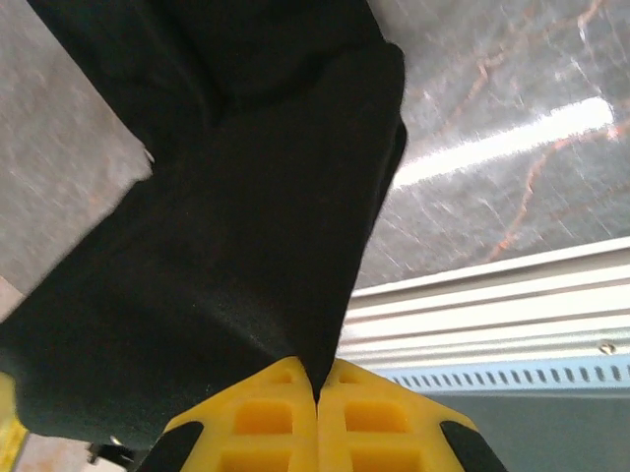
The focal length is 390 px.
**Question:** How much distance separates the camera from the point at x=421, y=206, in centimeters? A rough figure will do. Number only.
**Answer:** 28

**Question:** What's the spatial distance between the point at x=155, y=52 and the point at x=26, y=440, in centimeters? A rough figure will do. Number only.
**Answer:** 25

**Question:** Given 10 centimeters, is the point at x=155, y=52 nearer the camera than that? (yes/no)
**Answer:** No.

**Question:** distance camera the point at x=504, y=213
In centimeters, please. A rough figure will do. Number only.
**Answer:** 26

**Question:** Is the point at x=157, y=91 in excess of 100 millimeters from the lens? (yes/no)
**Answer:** Yes.

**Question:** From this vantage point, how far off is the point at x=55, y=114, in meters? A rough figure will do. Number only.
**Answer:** 0.35

